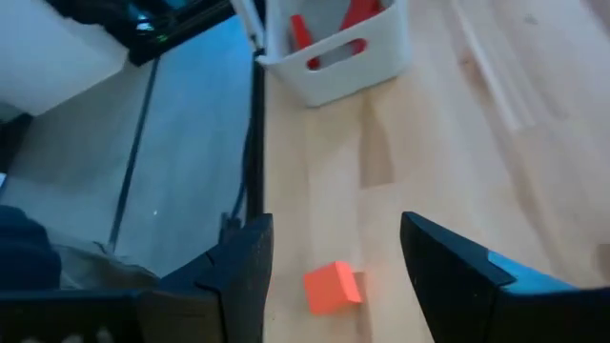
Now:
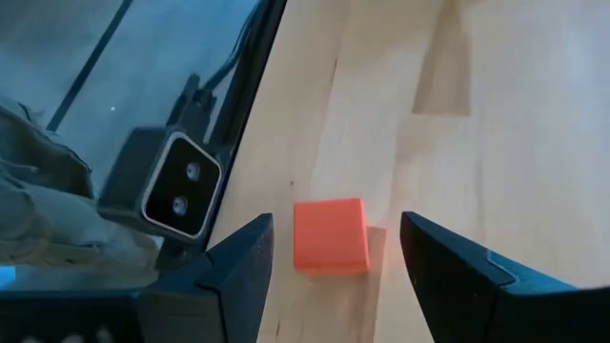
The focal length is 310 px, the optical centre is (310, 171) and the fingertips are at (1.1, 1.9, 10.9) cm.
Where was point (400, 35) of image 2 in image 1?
[342, 134]
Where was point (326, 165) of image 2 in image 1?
[317, 240]
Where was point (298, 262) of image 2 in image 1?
[312, 308]
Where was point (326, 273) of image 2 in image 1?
[332, 310]
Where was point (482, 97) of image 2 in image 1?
[400, 167]
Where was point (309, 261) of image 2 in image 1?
[319, 305]
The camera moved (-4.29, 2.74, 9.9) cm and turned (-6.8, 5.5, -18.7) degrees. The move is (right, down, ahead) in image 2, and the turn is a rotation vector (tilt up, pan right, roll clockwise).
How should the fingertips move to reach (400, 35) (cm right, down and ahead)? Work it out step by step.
Same point in image 1: (342, 134)
Lens distortion: small
With the camera's turn undone = (342, 134) rotated by (6.8, -5.5, 18.7) degrees = (329, 105)
Disparity in x = 329 − 400 = -71 px
Pixels from centre = 329 − 310 = 19 px
Depth = (focal length × move right − pixels from centre × move ahead) ÷ disparity = (310 × (-4.29) − 19 × 9.9) ÷ (-71) = (-1329.9 − 188.1) ÷ (-71) = -1518 ÷ (-71) = 21.4 cm
Right of the camera = (x − centre x) × depth ÷ focal length = (400 − 310) × 21.4 ÷ 310 = 6.2 cm
Down from the camera = (y − centre y) × depth ÷ focal length = (35 − 171) × 21.4 ÷ 310 = -9.4 cm
Offset = (right, down, depth) − fingertips = (6.2, -9.4, 21.4) − (1.1, 1.9, 10.9) = (5.1, -11.3, 10.5) cm
Would the fingertips close on that exact spot? no
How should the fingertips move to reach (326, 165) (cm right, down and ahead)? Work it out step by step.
Same point in image 1: (317, 240)
Lens distortion: small
With the camera's turn undone = (317, 240) rotated by (6.8, -5.5, 18.7) degrees = (272, 197)
Disparity in x = 272 − 326 = -54 px
Pixels from centre = 272 − 310 = -38 px
Depth = (focal length × move right − pixels from centre × move ahead) ÷ disparity = (310 × (-4.29) − (-38) × 9.9) ÷ (-54) = (-1329.9 − (-376.2)) ÷ (-54) = -953.7 ÷ (-54) = 17.7 cm
Right of the camera = (x − centre x) × depth ÷ focal length = (326 − 310) × 17.7 ÷ 310 = 0.9 cm
Down from the camera = (y − centre y) × depth ÷ focal length = (165 − 171) × 17.7 ÷ 310 = -0.3 cm
Offset = (right, down, depth) − fingertips = (0.9, -0.3, 17.7) − (1.1, 1.9, 10.9) = (-0.2, -2.2, 6.8) cm
Would the fingertips close on that exact spot? no
